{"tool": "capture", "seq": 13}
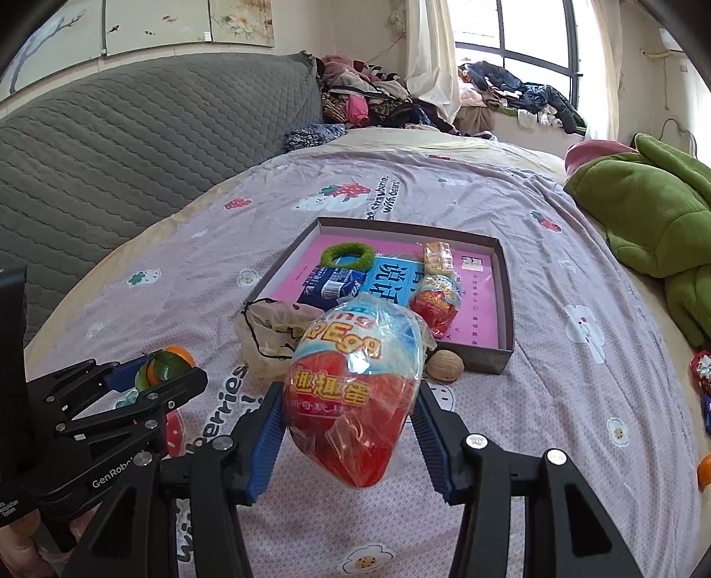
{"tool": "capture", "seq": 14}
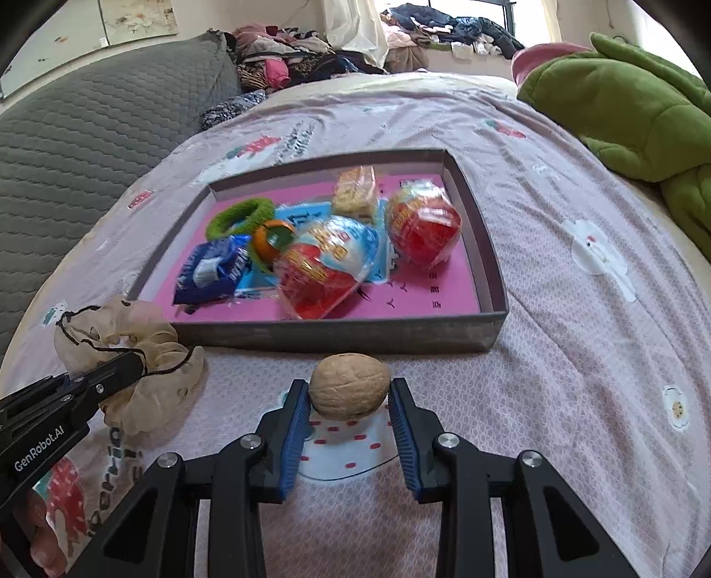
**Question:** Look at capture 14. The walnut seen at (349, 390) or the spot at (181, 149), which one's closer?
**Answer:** I'd say the walnut seen at (349, 390).

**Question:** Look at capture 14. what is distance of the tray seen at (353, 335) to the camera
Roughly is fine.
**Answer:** 15 cm or so.

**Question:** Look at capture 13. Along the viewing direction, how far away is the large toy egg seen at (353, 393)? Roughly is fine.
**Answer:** Around 9 cm.

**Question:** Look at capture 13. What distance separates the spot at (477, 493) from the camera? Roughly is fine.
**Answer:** Close to 5 cm.

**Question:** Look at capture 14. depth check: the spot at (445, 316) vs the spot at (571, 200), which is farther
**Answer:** The farther one is the spot at (571, 200).

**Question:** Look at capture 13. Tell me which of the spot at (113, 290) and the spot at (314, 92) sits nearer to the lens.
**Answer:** I'd say the spot at (113, 290).

